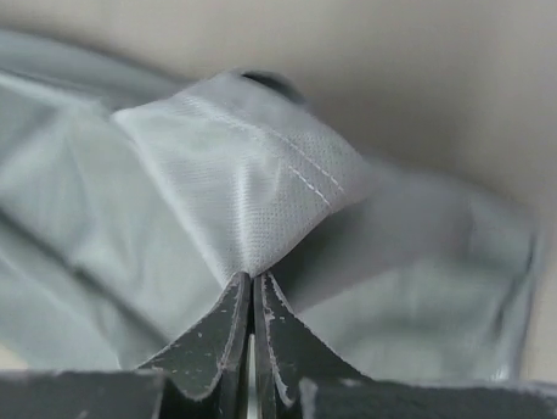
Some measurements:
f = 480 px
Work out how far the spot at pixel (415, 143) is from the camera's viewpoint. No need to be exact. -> About 24cm.
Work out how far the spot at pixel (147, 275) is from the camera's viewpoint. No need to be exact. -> About 32cm.
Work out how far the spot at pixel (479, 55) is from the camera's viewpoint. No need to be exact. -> About 22cm.
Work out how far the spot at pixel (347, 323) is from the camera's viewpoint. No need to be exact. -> About 25cm.
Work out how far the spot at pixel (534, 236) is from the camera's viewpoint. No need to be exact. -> About 22cm.
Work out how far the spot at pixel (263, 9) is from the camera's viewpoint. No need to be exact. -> About 27cm.
